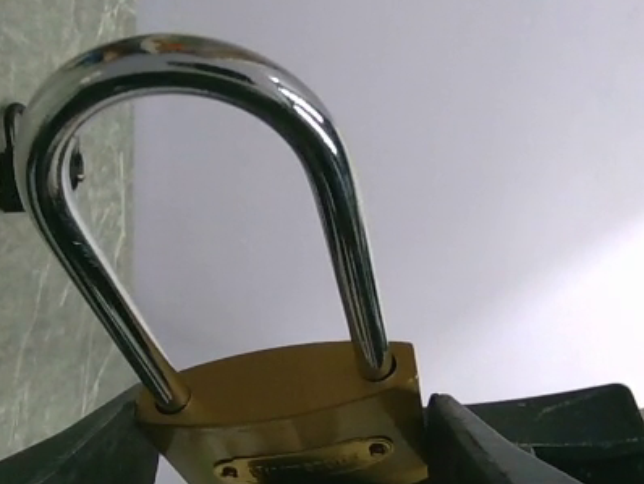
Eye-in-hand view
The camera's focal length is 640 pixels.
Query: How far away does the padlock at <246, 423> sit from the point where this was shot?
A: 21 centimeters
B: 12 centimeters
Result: B
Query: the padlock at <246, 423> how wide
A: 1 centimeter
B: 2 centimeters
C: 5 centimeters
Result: C
